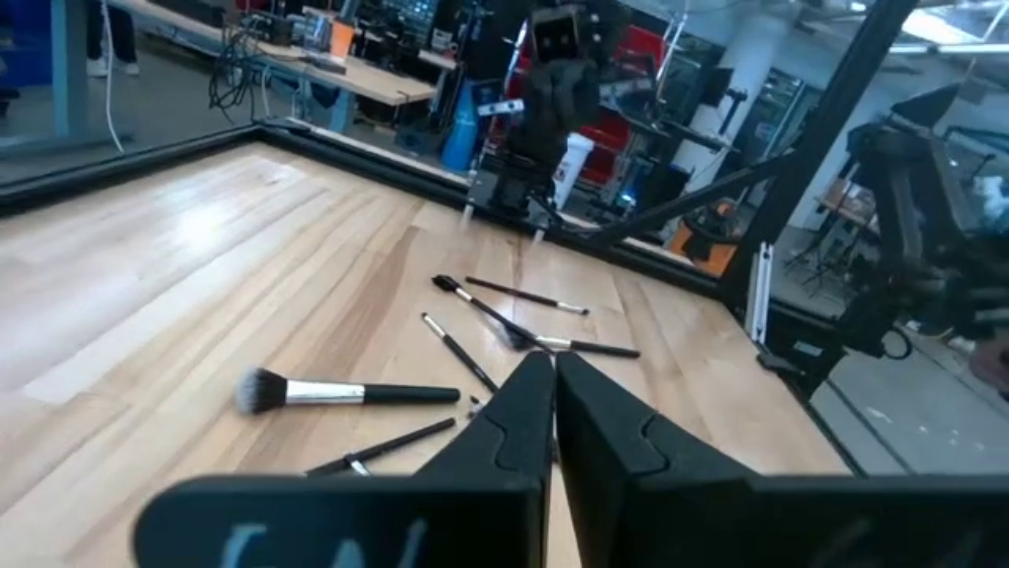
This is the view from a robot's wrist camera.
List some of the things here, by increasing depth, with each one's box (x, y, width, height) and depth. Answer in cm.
- black makeup brush: [304, 418, 152, 58]; 28.6 cm
- black makeup brush: [235, 368, 225, 47]; 29.3 cm
- wooden desk: [0, 145, 845, 423]; 32.7 cm
- wooden desk: [109, 0, 326, 106]; 196.7 cm
- orange box: [331, 21, 24, 39]; 211.0 cm

